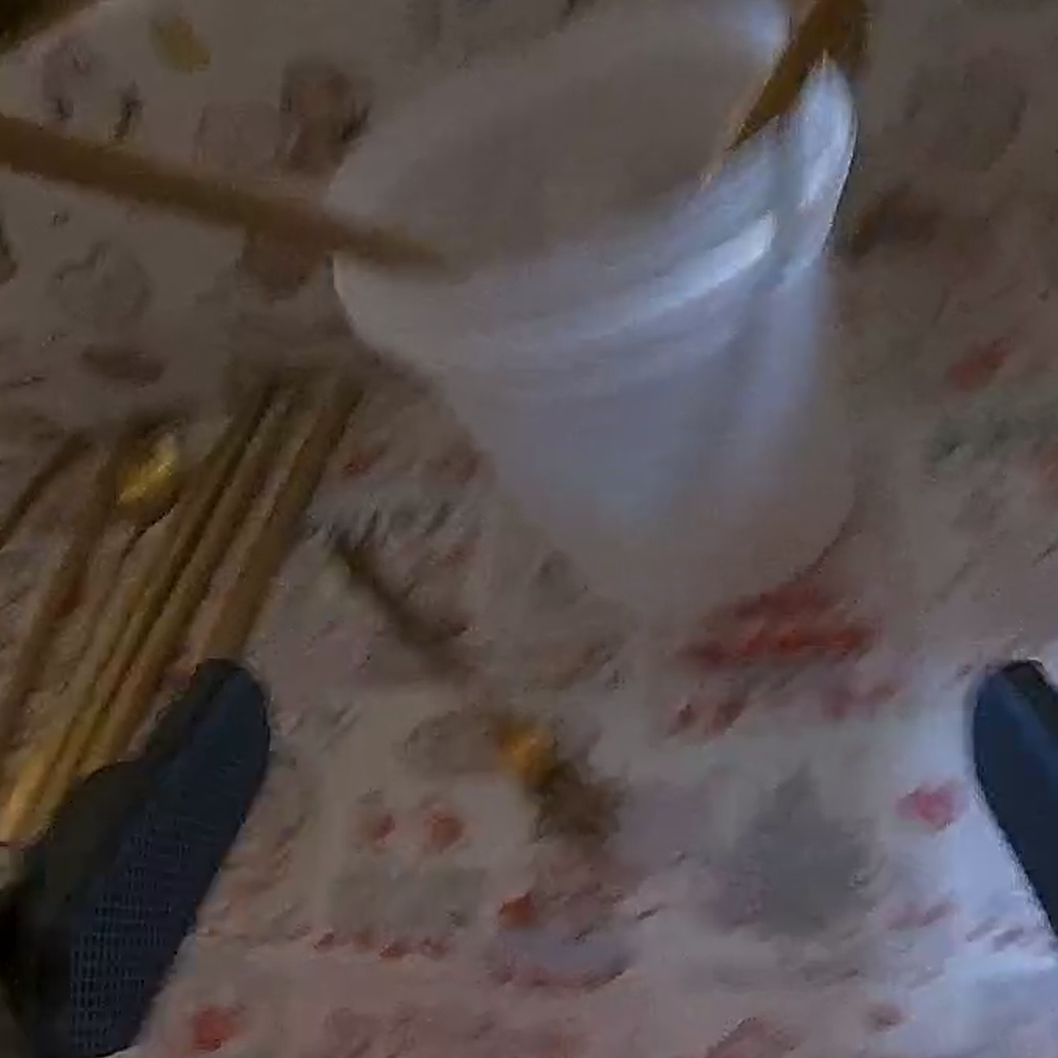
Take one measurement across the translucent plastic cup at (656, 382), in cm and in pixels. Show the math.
Real size ~ 12.8 cm
Endpoints: (544, 44), (729, 601)
Apparent size = sqrt((729 - 544)**2 + (601 - 44)**2) = 587 px
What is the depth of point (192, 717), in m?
0.093
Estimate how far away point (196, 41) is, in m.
0.226
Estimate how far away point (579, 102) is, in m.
0.200
